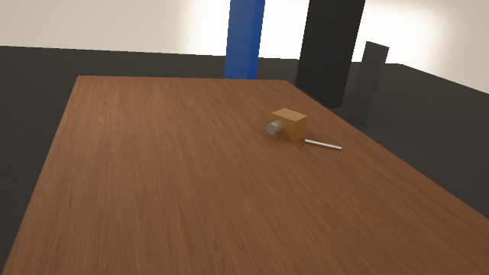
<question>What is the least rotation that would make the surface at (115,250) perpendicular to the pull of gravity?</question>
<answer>0 degrees</answer>
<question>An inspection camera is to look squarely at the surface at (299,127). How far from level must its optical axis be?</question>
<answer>0 degrees</answer>
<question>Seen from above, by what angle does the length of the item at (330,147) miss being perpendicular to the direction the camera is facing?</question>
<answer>17 degrees</answer>
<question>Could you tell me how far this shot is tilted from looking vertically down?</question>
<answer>66 degrees</answer>
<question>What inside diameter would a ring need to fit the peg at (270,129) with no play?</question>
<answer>2.6 cm</answer>
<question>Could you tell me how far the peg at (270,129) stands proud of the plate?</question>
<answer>2.8 cm</answer>
